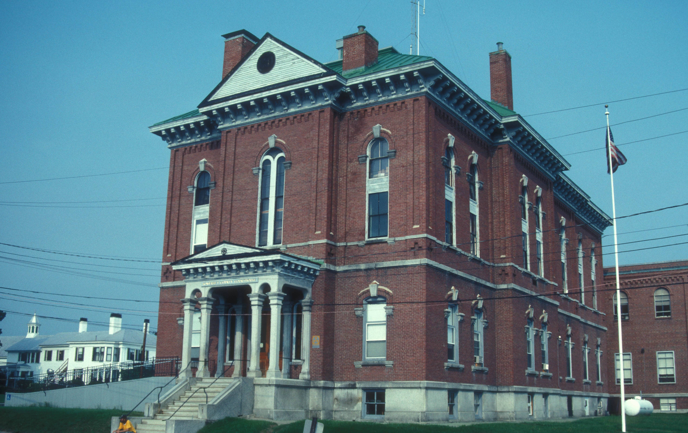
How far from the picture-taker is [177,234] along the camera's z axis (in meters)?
33.7

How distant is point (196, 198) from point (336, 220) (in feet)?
27.7

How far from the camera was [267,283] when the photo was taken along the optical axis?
1029 inches

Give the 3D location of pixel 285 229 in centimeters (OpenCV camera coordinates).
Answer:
(-240, 54, 2898)

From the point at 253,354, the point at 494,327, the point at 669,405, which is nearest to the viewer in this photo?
the point at 253,354

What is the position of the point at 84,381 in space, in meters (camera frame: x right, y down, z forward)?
(-12.96, 8.27, 35.50)

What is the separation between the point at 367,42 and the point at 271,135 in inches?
233

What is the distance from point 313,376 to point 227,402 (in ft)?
12.5

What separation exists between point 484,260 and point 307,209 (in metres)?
8.45

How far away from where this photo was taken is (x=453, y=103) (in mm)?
29531

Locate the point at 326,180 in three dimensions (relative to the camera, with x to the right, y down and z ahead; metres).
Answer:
(-0.69, -1.42, 28.14)

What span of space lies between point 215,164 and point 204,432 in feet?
45.5

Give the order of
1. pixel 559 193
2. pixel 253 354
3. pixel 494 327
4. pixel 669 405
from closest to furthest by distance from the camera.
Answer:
pixel 253 354
pixel 494 327
pixel 559 193
pixel 669 405

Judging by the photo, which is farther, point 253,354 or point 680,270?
point 680,270

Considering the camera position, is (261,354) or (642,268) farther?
(642,268)

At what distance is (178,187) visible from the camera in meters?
34.2

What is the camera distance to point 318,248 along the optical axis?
2772cm

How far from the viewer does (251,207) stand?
30062mm

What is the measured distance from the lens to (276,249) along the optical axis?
27.6 metres

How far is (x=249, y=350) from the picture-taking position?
94.7ft

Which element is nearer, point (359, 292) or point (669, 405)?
point (359, 292)

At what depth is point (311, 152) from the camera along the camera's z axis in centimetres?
2889

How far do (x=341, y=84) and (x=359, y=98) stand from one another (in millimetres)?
1078
